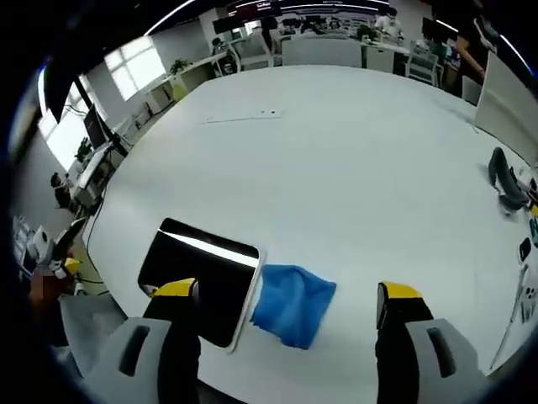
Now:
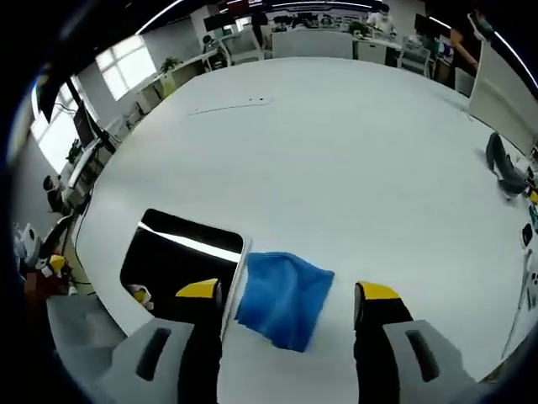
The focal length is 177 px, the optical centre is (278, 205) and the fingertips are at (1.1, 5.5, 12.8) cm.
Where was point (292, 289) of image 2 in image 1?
[299, 296]
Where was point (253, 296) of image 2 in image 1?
[267, 301]
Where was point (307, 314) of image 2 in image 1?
[311, 318]
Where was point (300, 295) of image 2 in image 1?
[306, 302]
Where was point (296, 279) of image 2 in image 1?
[303, 288]
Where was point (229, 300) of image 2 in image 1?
[245, 303]
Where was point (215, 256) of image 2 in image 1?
[236, 262]
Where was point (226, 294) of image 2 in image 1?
[243, 298]
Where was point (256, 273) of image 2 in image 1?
[270, 281]
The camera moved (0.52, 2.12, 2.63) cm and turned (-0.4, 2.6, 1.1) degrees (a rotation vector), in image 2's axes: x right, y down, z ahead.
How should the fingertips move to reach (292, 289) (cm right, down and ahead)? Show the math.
In image 1: (299, 296)
Lens distortion: small
With the camera's turn undone = (299, 296) rotated by (0.4, -2.6, -1.1) degrees = (293, 294)
Parallax in y = 294 − 289 = 5 px, too small to triangulate
Depth ≈ 15.3 cm
Right of the camera ≈ 1.3 cm
Down from the camera ≈ 7.9 cm
From the fingertips = (right, down, depth) − fingertips = (1.3, 7.9, 15.3) − (1.1, 5.5, 12.8) = (0.2, 2.4, 2.5) cm
Between the fingers? no
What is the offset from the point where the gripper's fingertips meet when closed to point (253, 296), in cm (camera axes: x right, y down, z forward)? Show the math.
In image 1: (267, 301)
Lens distortion: too large to triangulate
Depth ≈ 16.2 cm
Right of the camera ≈ -2.6 cm
Down from the camera ≈ 9.3 cm
From the fingertips = (right, down, depth) − fingertips = (-2.6, 9.3, 16.2) − (1.1, 5.5, 12.8) = (-3.7, 3.8, 3.4) cm
Between the fingers? no
